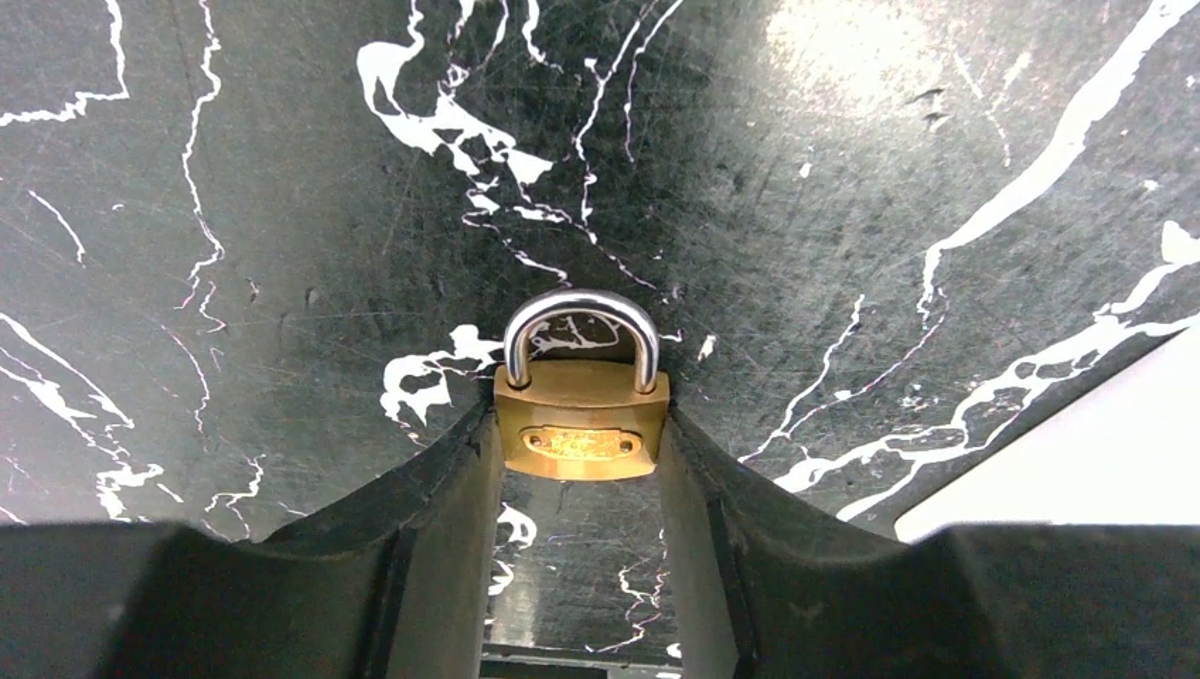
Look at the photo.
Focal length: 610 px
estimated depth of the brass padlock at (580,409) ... 12.9 centimeters
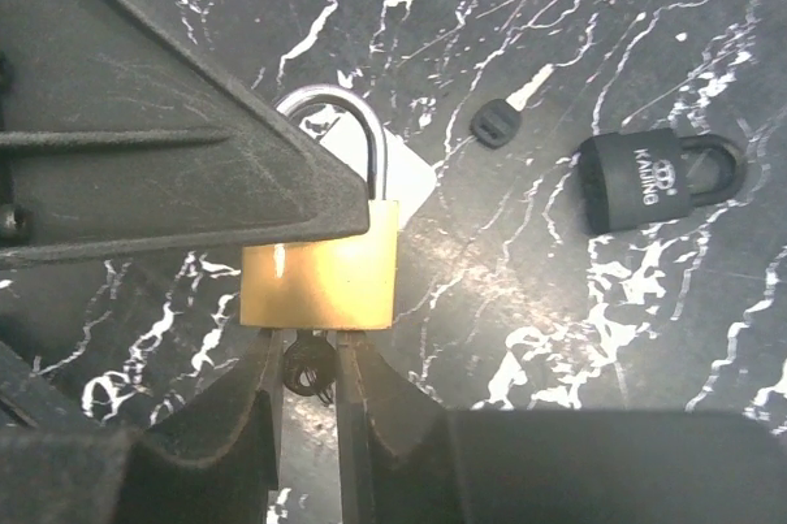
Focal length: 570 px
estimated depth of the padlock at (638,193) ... 31.3 centimeters
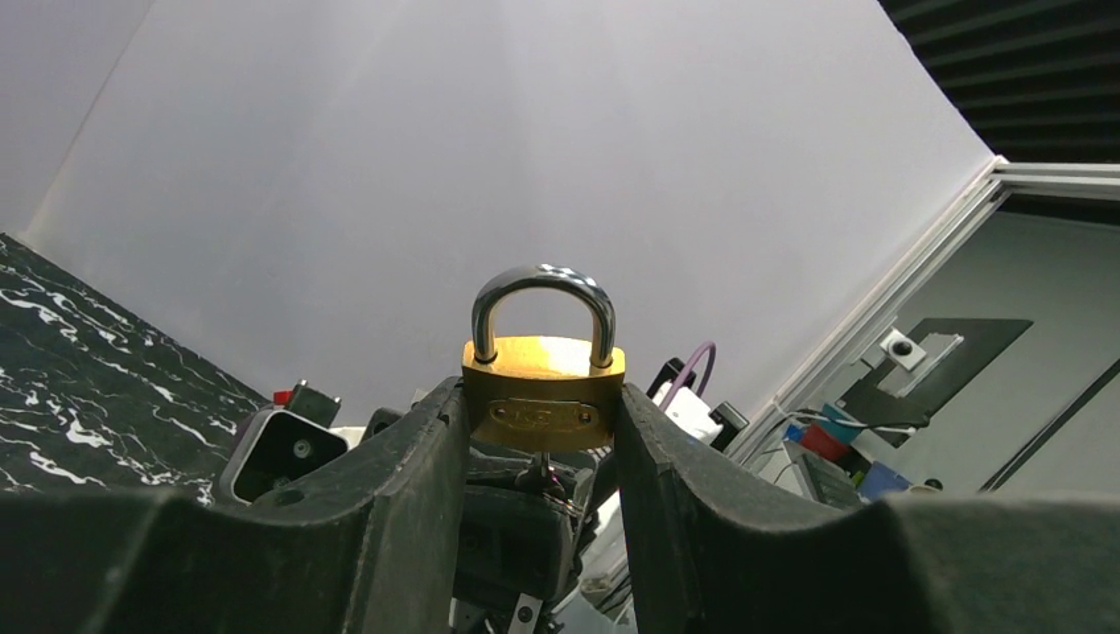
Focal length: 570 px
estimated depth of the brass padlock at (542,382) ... 12.5 centimeters
